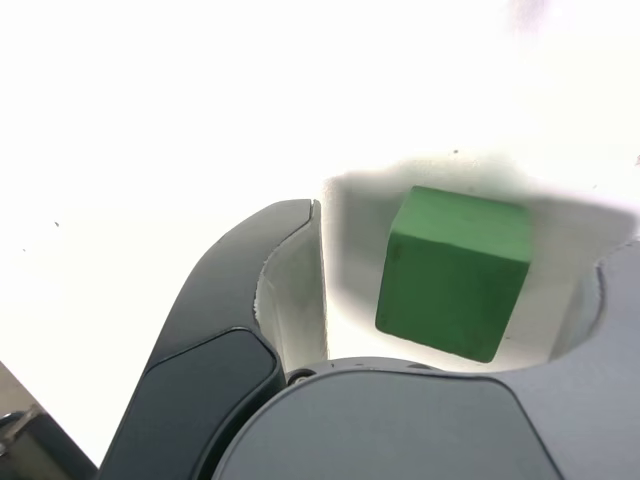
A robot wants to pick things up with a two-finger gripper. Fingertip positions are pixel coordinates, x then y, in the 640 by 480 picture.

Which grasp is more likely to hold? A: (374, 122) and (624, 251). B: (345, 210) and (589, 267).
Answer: B

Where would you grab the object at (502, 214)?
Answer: [[368, 237], [546, 278]]

